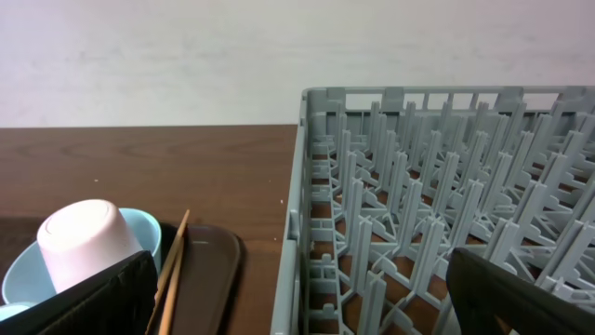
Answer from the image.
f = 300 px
<question>remaining fingertip advance to the pale round cup near x=85, y=236?</question>
<answer>11.2 centimeters</answer>
<question>To aim at the small light-blue bowl near x=28, y=287, where should the TCP go, across and up or down?</question>
<answer>left 22.8 centimeters / down 12.8 centimeters</answer>
<question>Along the approach direction, how far must the gripper still advance to reach the small light-blue bowl near x=28, y=287?</question>
<answer>11.6 centimeters</answer>
<question>so is the pale round cup near x=85, y=236 left of the tool tip or what</question>
<answer>yes</answer>
<question>How close are the fingertips to the tray near x=493, y=172, distance-wise?</question>
<answer>31.5 centimeters</answer>
